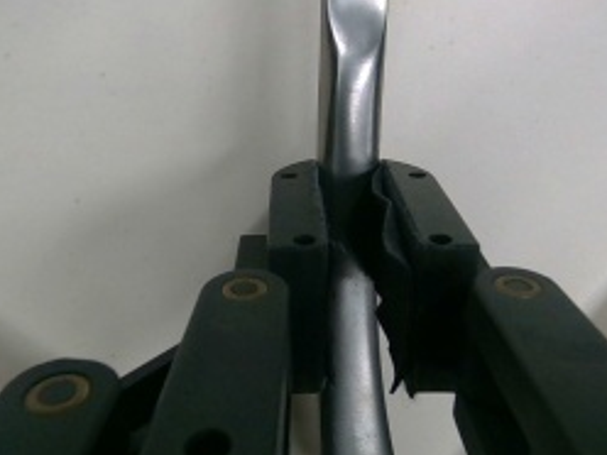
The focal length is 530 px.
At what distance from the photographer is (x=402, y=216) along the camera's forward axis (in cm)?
8.9

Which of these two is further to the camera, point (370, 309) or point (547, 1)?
point (547, 1)

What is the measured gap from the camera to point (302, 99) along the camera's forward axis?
0.12 meters

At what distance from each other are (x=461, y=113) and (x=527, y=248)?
46 millimetres

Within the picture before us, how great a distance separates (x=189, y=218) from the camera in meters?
0.12

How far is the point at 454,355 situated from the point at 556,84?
9.3 cm

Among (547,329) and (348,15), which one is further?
(348,15)

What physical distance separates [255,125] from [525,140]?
7.4cm

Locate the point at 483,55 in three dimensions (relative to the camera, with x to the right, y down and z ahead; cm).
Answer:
(4.4, -4.2, 13.0)

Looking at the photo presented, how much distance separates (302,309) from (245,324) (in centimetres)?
1.7

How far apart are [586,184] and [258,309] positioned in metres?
0.12

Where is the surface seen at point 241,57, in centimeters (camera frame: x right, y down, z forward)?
(-1.3, -3.5, 11.1)

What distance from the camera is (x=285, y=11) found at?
0.367 ft

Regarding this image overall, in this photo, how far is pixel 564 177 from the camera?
0.486ft

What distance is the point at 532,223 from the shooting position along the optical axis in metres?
0.15

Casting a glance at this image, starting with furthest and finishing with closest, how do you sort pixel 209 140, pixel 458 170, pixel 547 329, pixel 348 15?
1. pixel 458 170
2. pixel 209 140
3. pixel 348 15
4. pixel 547 329

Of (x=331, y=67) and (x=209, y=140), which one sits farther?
(x=209, y=140)

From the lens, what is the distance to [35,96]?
0.10 m

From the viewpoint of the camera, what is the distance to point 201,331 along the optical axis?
6.6cm

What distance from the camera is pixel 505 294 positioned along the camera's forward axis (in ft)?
0.24

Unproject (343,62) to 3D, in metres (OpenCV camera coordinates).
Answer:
(0.007, -0.028, 0.092)

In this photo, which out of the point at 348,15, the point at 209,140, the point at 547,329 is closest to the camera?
the point at 547,329

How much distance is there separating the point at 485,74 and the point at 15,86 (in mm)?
105
